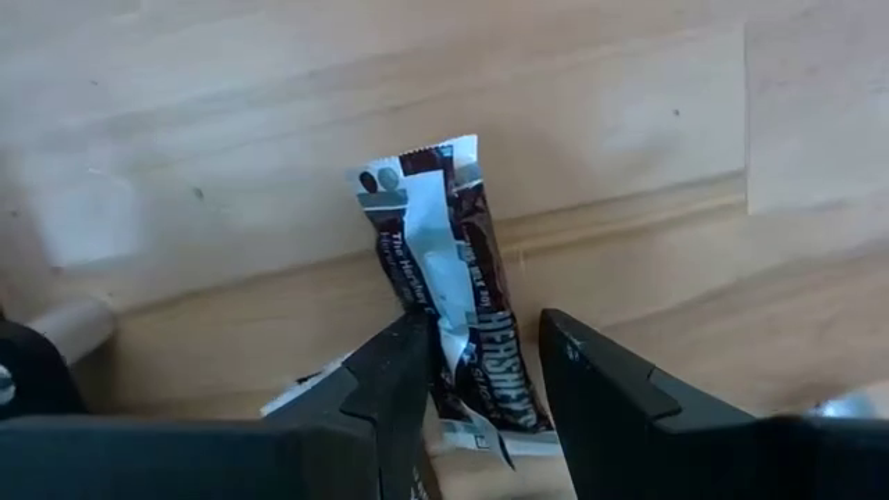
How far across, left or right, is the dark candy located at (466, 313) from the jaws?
Left 0.6 centimetres

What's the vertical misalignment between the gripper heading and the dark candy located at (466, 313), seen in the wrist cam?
Up 1.2 centimetres

